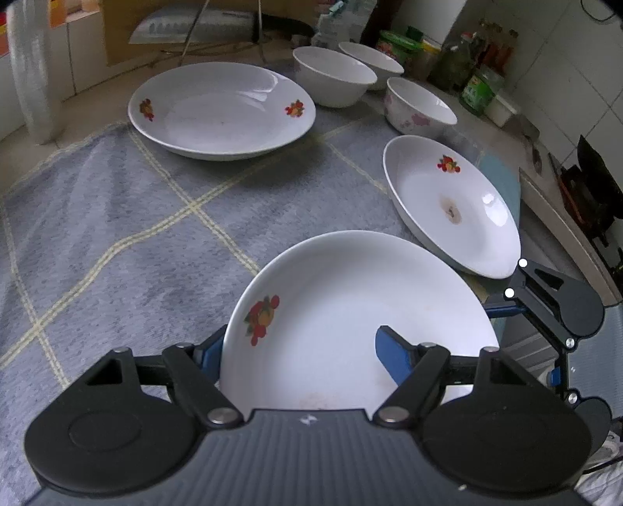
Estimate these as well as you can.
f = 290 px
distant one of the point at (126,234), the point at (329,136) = The point at (329,136).
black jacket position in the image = Black jacket not visible.
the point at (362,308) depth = 174 millimeters.
